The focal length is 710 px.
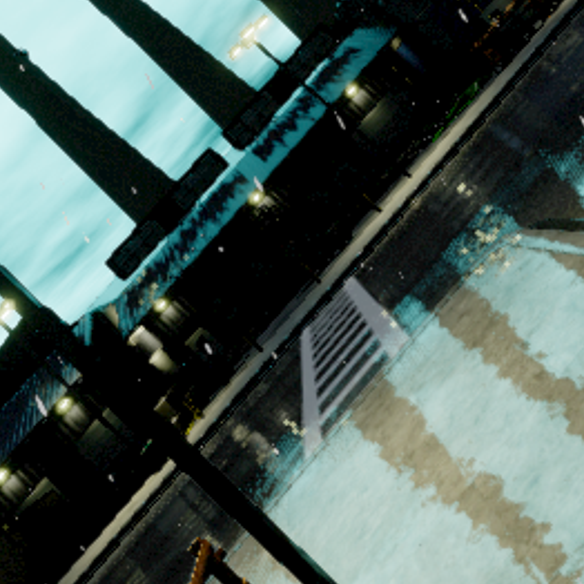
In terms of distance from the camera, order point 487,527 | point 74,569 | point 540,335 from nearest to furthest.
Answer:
point 487,527 < point 540,335 < point 74,569

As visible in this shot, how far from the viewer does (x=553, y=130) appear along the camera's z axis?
15130 mm

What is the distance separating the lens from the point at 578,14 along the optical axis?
2550cm

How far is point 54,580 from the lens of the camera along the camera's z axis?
40.1 m

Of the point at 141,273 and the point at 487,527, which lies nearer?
the point at 487,527

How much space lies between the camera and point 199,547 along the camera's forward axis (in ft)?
25.5

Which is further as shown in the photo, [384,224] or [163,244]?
[163,244]

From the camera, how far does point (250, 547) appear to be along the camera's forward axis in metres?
11.5

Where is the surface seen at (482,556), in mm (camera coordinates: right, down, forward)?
(1405, 1849, 5845)

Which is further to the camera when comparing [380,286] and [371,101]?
[371,101]

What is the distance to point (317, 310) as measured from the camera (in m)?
27.4

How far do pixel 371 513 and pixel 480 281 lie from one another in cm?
403

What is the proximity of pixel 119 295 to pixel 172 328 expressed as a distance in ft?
13.4

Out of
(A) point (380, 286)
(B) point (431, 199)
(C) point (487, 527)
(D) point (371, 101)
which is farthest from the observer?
(D) point (371, 101)

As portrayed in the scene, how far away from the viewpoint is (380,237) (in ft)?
89.0

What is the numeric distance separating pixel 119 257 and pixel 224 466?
106 ft

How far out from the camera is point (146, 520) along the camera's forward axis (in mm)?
26599

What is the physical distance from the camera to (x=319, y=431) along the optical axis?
14.2 m

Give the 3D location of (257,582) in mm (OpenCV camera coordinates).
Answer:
(-438, 3505, 10083)

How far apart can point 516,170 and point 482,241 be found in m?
2.88

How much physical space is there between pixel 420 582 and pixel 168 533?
15310 mm

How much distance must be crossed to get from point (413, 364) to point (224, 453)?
12582mm

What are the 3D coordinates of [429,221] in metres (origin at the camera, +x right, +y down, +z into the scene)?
(3.96, -2.16, 20.67)
